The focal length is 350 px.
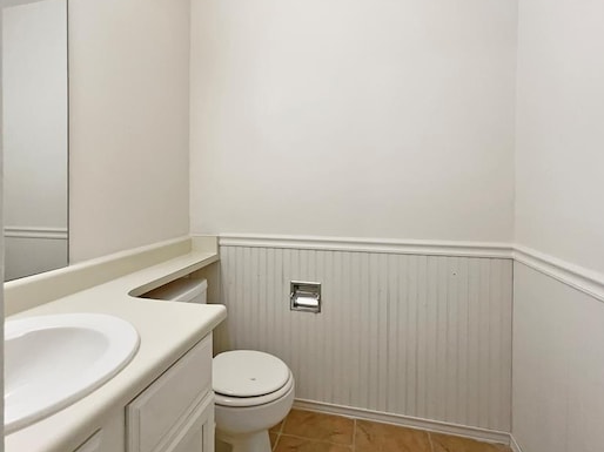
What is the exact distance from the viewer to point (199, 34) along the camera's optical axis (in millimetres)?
1949

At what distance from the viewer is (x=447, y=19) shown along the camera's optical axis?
66.2 inches

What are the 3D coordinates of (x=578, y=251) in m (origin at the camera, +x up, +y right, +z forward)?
(-0.08, 0.84, 1.13)

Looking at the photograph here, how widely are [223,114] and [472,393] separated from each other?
1.88m

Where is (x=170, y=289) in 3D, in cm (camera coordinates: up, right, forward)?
(-30, -62, 162)

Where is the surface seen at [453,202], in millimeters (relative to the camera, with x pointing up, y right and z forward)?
(110, 703, 1702)

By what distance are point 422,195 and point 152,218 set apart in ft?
4.28

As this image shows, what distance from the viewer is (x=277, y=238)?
1877mm

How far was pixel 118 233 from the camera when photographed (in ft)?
4.74

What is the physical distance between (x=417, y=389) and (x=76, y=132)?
6.09 feet

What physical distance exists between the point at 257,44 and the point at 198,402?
5.65 ft

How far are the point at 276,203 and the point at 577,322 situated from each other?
1.30 metres

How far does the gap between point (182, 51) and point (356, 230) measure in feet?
4.42

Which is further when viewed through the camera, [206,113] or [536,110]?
[206,113]

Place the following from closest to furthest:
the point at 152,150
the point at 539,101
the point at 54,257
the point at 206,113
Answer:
1. the point at 54,257
2. the point at 539,101
3. the point at 152,150
4. the point at 206,113

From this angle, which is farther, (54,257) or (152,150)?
(152,150)

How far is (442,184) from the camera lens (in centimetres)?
171

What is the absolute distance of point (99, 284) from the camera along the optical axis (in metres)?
1.27

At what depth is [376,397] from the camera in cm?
179

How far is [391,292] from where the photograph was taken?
1.76 meters

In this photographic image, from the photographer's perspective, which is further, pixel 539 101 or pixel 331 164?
pixel 331 164

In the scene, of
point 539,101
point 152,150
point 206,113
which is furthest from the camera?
point 206,113

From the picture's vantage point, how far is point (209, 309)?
1006 mm
